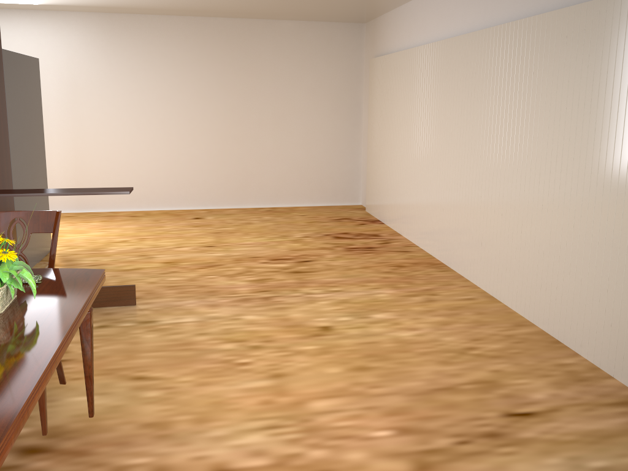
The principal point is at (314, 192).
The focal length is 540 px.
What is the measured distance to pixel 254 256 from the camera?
16.3 ft

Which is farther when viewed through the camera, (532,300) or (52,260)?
(532,300)

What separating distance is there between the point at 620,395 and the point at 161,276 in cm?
324

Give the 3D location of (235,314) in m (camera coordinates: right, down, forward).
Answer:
(-0.52, 0.81, 3.59)

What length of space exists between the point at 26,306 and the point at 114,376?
49.9 inches

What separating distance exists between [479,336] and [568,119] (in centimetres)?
139

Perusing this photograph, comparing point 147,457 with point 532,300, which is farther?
point 532,300

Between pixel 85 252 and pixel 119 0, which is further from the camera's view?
pixel 119 0

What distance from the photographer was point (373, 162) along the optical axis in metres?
6.78

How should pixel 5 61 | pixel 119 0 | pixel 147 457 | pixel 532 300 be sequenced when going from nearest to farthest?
pixel 147 457, pixel 532 300, pixel 5 61, pixel 119 0

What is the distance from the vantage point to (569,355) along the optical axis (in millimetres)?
3057

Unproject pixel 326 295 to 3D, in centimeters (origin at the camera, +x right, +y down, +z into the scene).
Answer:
(9, 76, 397)

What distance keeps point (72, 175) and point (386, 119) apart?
3.95m

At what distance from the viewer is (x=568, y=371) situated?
2.87 m

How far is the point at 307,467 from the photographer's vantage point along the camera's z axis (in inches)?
82.3

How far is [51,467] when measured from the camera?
2.07 m

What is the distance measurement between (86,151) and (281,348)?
4766 mm

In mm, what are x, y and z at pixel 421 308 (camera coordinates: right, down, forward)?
(743, 801, 3744)

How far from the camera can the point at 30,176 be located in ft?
14.9

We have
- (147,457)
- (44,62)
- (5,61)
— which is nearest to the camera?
(147,457)

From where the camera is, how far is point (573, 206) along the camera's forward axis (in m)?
3.09

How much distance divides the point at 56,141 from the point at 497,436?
6.16 meters

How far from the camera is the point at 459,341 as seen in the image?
10.6 feet
